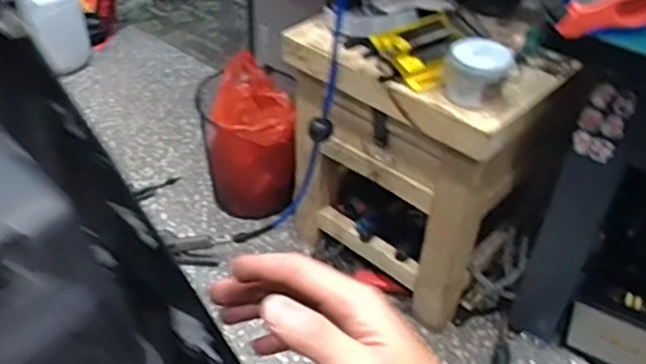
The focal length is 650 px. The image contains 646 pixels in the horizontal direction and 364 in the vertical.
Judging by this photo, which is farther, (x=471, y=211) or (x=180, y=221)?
(x=180, y=221)

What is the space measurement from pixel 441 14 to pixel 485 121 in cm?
24.6

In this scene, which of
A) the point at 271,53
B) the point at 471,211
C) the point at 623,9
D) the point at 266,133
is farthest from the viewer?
the point at 271,53

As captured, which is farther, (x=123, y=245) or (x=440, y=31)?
(x=440, y=31)

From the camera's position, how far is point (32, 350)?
0.199 meters

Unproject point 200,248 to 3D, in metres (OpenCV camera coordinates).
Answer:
(-0.313, 0.170, 1.641)

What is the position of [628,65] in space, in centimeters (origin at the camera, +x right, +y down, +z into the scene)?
(48.4, -18.4, 108.8)

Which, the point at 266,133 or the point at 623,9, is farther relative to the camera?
the point at 266,133

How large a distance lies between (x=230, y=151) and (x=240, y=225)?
220 millimetres

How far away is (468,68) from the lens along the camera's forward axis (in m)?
1.121

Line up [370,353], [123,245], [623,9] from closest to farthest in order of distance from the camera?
[370,353] < [123,245] < [623,9]

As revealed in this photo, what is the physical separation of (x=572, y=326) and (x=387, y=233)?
467mm

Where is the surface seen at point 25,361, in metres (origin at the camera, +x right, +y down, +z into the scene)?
(-0.094, 0.056, 0.197)

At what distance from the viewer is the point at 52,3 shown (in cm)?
208.8

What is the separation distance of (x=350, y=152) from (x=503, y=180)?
12.68 inches

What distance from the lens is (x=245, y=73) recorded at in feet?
5.514

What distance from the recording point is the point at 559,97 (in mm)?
1181

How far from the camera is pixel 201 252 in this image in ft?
5.397

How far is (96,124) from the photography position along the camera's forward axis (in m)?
2.077

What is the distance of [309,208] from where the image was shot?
1.634 metres

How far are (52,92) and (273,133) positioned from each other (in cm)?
122.2

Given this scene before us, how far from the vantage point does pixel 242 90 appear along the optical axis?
159.9cm

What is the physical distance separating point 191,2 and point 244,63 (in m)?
1.067
